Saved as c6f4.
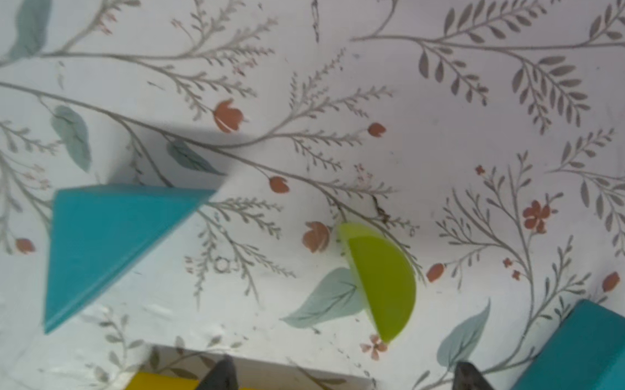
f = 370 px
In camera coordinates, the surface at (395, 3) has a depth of 5.7 inches.
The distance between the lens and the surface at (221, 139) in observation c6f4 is 5.7 inches.
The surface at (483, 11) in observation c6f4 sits 5.8 inches from the camera.
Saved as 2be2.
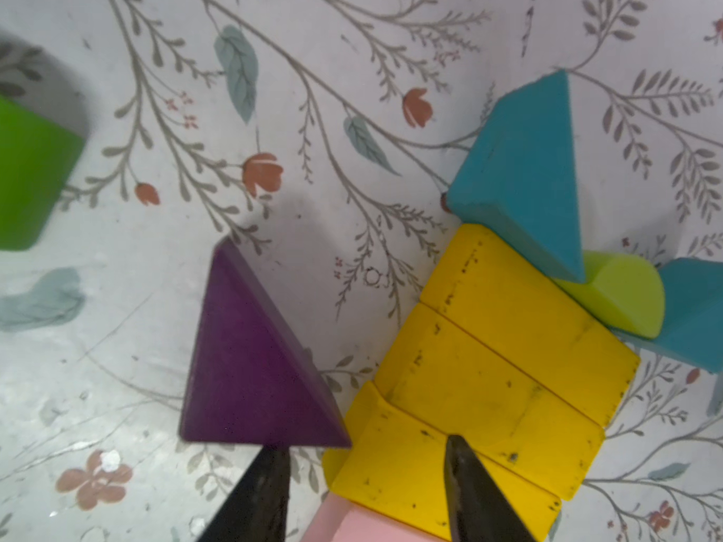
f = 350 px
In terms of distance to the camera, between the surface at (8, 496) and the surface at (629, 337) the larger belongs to the surface at (629, 337).
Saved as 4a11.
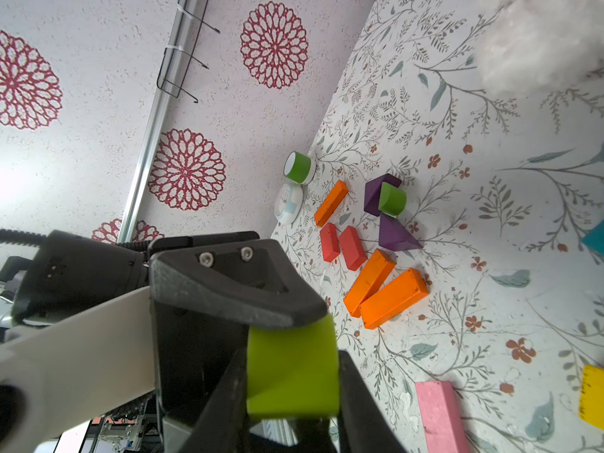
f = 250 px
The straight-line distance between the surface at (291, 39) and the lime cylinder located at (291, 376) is 28.2 inches.
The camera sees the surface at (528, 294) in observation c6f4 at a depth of 6.2 inches.
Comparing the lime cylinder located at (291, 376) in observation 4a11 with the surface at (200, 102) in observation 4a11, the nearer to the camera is the lime cylinder located at (291, 376) in observation 4a11.
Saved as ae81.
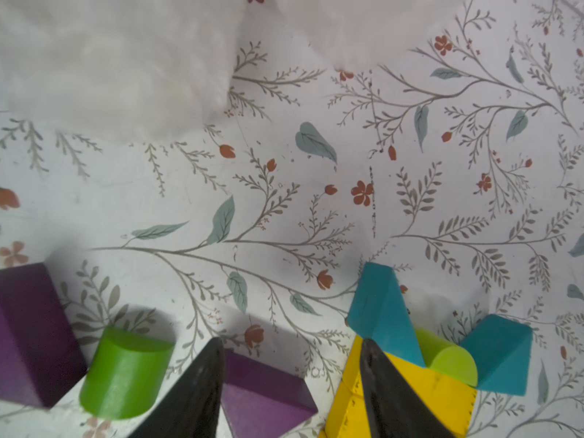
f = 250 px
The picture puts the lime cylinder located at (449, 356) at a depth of 5.7 inches.
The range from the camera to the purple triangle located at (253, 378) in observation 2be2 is 3.7 inches.
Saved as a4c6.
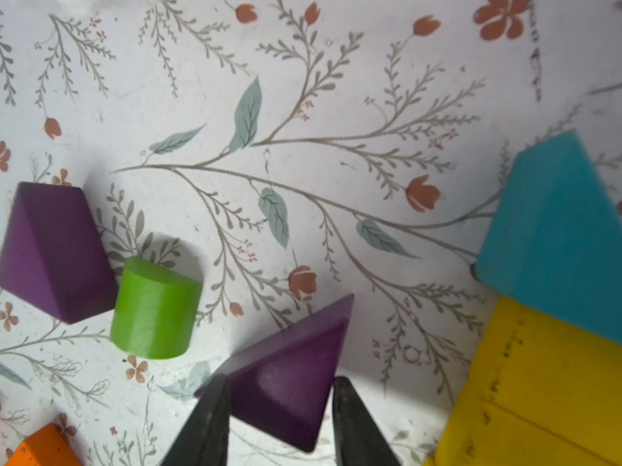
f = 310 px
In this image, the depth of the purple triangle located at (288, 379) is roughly 3.9 inches.
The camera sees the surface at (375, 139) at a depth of 4.6 inches.
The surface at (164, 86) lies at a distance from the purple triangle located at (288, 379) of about 4.9 inches.
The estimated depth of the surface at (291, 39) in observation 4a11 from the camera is 24.3 inches.
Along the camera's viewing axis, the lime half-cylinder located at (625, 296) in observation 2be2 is 4.3 inches out.
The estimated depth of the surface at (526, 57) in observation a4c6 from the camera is 4.2 inches.
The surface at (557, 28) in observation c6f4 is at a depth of 5.9 inches.
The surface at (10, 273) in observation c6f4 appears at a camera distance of 5.7 inches.
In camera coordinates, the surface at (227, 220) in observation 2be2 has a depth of 4.0 inches.
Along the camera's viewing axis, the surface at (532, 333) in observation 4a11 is 7.7 inches out.
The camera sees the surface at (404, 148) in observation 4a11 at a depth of 14.4 inches.
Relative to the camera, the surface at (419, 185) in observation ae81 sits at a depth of 7.1 inches.
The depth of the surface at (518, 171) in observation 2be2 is 3.7 inches.
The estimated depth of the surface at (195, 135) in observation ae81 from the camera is 5.7 inches.
